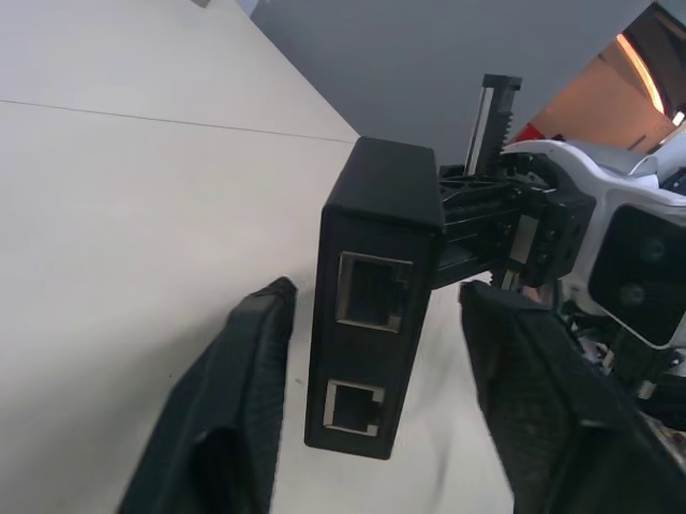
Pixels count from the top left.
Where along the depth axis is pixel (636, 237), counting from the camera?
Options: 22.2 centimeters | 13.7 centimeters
13.7 centimeters
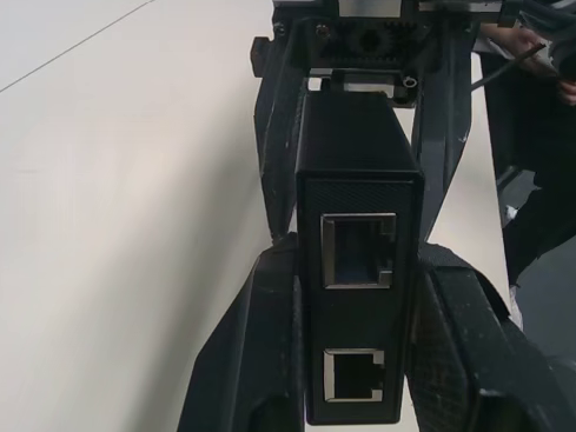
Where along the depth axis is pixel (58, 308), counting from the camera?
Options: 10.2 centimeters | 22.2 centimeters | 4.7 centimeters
22.2 centimeters
